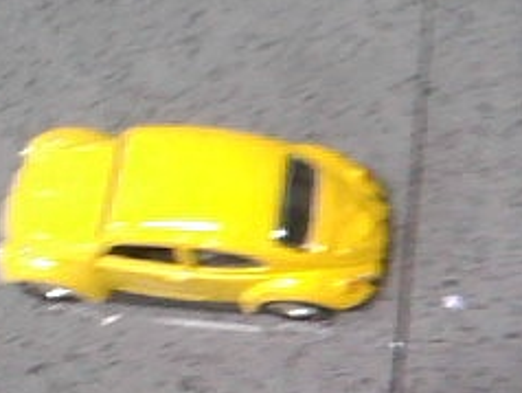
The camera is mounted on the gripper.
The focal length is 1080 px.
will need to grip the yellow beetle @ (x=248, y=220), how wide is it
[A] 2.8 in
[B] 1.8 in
[B] 1.8 in
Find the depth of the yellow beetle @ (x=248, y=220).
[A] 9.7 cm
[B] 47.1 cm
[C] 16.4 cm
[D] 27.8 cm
[D] 27.8 cm
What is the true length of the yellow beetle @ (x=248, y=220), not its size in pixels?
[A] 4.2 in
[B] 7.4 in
[A] 4.2 in
